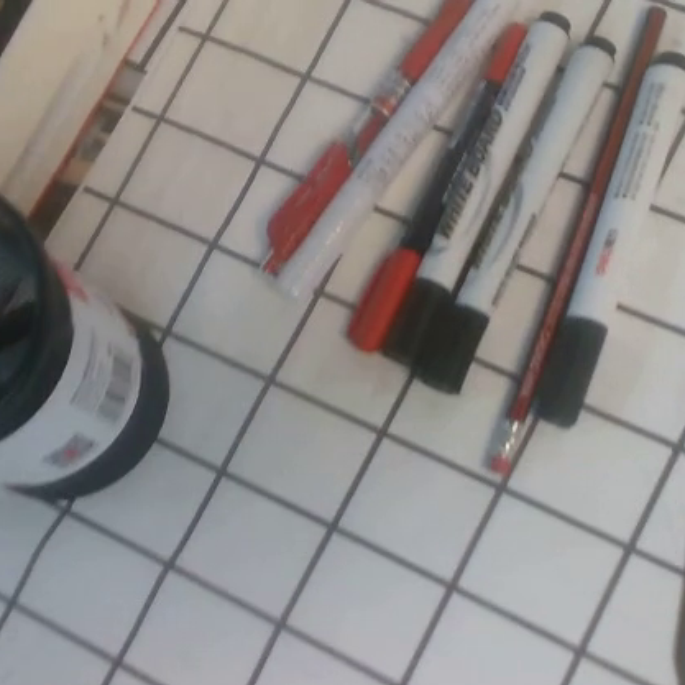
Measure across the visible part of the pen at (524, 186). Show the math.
Actual size: about 14.3 cm
Edges: (432, 384), (595, 38)
Size in the image = sqrt((595 - 432)^2 + (384 - 38)^2) = 382 px
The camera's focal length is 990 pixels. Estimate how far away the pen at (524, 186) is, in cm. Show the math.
Depth = focal length * actual size / size in the image = 990 * 14.3 / 382 = 37.1 cm
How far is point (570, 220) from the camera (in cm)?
36.9
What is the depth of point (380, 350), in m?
0.365
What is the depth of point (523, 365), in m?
0.360
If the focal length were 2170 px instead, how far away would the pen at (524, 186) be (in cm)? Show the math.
Depth = focal length * actual size / size in the image = 2170 * 14.3 / 382 = 81.2 cm
